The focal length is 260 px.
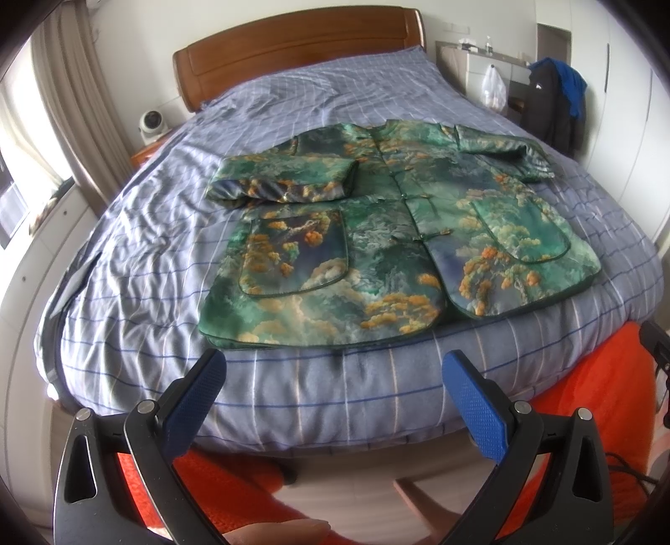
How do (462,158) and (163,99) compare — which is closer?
(462,158)

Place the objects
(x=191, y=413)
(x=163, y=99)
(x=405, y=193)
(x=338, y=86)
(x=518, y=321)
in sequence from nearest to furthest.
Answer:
(x=191, y=413) < (x=518, y=321) < (x=405, y=193) < (x=338, y=86) < (x=163, y=99)

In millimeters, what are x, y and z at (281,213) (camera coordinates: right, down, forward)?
(-80, -102, 389)

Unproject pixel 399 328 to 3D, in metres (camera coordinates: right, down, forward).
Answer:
(0.064, 0.047, 0.235)

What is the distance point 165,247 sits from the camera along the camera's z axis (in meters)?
0.433

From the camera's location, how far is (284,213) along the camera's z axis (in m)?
0.387

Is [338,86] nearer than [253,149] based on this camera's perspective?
No

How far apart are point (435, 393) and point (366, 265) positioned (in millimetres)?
159

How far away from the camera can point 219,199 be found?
427 mm

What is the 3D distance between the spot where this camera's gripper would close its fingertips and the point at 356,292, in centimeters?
14.1

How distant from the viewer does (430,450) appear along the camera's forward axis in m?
0.593

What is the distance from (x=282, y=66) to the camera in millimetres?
1356

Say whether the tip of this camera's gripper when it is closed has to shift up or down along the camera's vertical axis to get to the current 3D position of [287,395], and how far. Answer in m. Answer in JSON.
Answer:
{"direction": "down", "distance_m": 0.087}

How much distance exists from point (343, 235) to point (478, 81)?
196.3 centimetres

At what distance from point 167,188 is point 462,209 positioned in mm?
767

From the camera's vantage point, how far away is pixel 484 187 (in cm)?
36.7

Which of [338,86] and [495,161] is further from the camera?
[338,86]

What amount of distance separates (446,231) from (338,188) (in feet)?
0.582

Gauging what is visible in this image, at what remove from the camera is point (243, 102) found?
117.5cm

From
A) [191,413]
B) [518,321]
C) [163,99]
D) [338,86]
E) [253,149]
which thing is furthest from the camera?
[163,99]

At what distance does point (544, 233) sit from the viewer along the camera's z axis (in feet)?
0.933

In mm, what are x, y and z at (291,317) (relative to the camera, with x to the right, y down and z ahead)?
(-42, 41, 262)

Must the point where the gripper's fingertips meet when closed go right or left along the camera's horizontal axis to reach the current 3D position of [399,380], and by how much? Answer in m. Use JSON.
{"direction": "right", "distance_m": 0.068}

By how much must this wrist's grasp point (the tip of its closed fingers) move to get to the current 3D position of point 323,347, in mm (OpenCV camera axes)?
(-8, 31, 110)

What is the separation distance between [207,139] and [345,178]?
0.773 m

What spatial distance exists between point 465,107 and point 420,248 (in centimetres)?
89.6

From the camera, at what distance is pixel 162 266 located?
38.8cm
